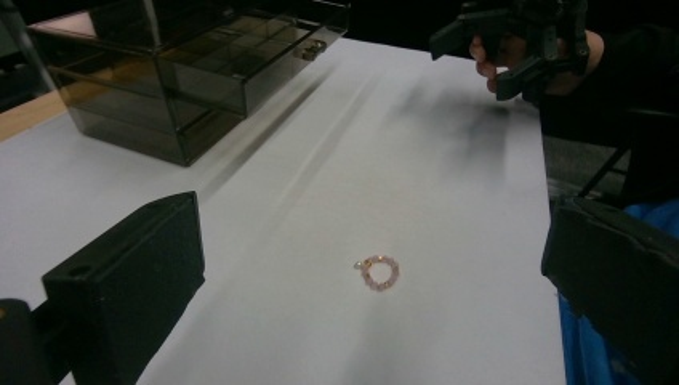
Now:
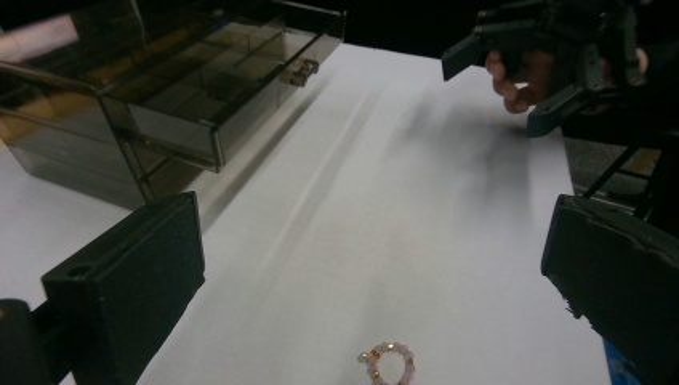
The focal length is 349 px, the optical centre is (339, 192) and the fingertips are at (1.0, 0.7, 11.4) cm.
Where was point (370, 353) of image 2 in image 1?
[364, 262]
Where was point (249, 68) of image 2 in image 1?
[266, 49]
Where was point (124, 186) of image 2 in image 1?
[165, 138]
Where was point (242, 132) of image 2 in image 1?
[264, 94]
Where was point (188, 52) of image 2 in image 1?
[215, 35]
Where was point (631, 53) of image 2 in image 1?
[580, 31]
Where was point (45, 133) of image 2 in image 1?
[102, 98]
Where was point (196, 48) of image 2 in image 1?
[221, 34]
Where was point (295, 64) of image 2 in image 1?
[306, 44]
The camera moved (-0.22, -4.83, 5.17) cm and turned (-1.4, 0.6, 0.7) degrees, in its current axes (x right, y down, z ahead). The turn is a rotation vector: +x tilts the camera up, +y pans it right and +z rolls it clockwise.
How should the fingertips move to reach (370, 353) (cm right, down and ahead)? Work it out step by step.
In image 1: (364, 262)
Lens distortion: small
Corrected for the turn = (364, 262) rotated by (1.4, -0.6, -0.7) degrees = (361, 253)
Parallax in y = 253 - 353 = -100 px
Pixels from centre = 253 - 192 = 61 px
Depth = (focal length * move down - pixels from centre * move ahead) / parallax = (349 * (-4.83) - 61 * 5.17) / (-100) = (-1685.67 - 315.37) / (-100) = -2001.04 / (-100) = 20.0 cm
Right of the camera = (x - centre x) * depth / focal length = (370 - 339) * 20.0 / 349 = 1.8 cm
Down from the camera = (y - centre y) * depth / focal length = (353 - 192) * 20.0 / 349 = 9.2 cm
Offset = (right, down, depth) - fingertips = (1.8, 9.2, 20.0) - (1.0, 0.7, 11.4) = (0.8, 8.5, 8.6) cm
Between the fingers? no
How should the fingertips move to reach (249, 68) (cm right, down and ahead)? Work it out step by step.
In image 1: (266, 49)
Lens distortion: small
Corrected for the turn = (266, 49) rotated by (1.4, -0.6, -0.7) degrees = (260, 40)
Parallax in y = 40 - 68 = -28 px
Pixels from centre = 40 - 192 = -152 px
Depth = (focal length * move down - pixels from centre * move ahead) / parallax = (349 * (-4.83) - (-152) * 5.17) / (-28) = (-1685.67 - (-785.84)) / (-28) = -899.83 / (-28) = 32.1 cm
Right of the camera = (x - centre x) * depth / focal length = (249 - 339) * 32.1 / 349 = -8.3 cm
Down from the camera = (y - centre y) * depth / focal length = (68 - 192) * 32.1 / 349 = -11.4 cm
Offset = (right, down, depth) - fingertips = (-8.3, -11.4, 32.1) - (1.0, 0.7, 11.4) = (-9.3, -12.1, 20.7) cm
Between the fingers? no
